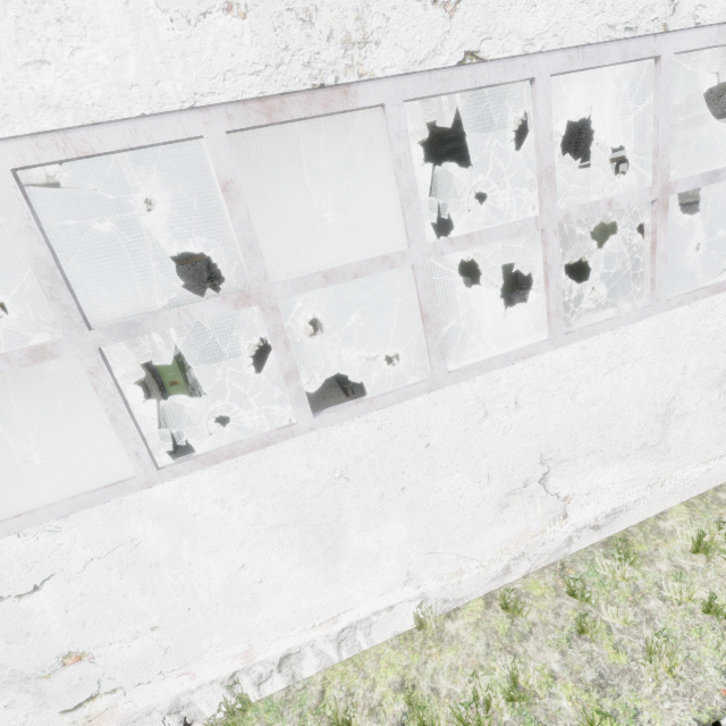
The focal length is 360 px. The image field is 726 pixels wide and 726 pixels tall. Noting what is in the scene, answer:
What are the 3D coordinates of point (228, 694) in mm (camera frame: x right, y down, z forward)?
(-1352, 3337, 3650)

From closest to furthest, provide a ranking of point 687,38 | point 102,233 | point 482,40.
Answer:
1. point 482,40
2. point 687,38
3. point 102,233

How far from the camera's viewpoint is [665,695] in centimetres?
309

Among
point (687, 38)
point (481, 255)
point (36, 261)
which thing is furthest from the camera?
point (481, 255)

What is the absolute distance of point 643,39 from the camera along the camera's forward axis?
308 centimetres

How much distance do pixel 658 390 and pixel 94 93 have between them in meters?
5.73

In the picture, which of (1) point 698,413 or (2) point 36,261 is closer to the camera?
(2) point 36,261

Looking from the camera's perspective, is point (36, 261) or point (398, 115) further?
point (398, 115)

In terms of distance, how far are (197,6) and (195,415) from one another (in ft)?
28.2

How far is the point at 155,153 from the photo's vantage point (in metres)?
8.22

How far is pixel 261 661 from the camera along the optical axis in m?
3.65

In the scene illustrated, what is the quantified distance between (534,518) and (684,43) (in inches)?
188

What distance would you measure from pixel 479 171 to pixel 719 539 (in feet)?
72.6

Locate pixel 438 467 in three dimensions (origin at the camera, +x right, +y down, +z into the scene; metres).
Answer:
(0.75, 1.05, 3.62)

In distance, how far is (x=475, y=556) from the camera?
4062 millimetres

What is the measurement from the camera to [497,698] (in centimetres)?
321

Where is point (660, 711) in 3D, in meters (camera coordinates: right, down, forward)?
(2.46, 2.89, 3.00)

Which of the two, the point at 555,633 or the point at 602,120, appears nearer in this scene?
the point at 555,633

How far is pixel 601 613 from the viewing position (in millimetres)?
3789

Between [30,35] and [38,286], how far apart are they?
67.3 feet

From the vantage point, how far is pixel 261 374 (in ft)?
47.3

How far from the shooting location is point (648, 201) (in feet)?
11.9

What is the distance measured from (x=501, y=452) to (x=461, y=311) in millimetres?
7357
